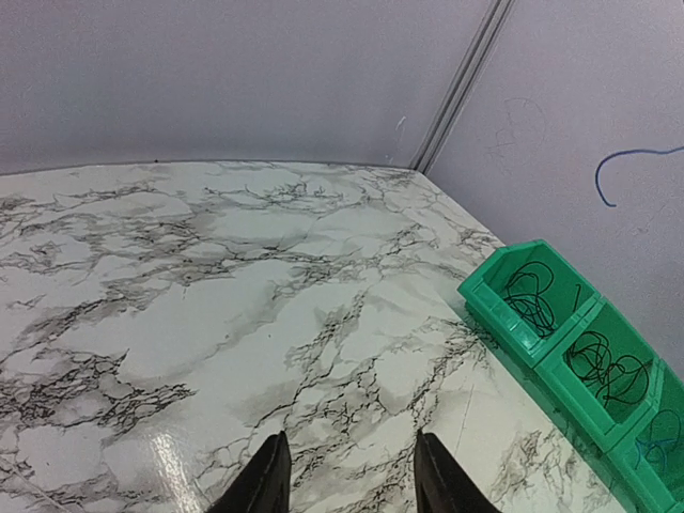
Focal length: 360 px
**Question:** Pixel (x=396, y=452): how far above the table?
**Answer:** It's 0.0 centimetres up.

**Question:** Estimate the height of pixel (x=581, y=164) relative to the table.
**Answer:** Its height is 19.2 centimetres.

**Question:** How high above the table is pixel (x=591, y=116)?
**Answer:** Its height is 27.6 centimetres.

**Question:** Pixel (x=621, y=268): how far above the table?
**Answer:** It's 9.7 centimetres up.

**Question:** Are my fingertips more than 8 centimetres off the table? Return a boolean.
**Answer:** True.

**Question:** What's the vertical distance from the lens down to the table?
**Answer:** It's 22.2 centimetres up.

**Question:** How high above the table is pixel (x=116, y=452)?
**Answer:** Its height is 0.0 centimetres.

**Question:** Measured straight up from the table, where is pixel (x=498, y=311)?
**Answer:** It's 3.6 centimetres up.

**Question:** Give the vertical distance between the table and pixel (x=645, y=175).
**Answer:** Its height is 24.6 centimetres.

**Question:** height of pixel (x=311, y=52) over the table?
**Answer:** Its height is 16.8 centimetres.

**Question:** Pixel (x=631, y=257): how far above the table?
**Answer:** Its height is 12.3 centimetres.

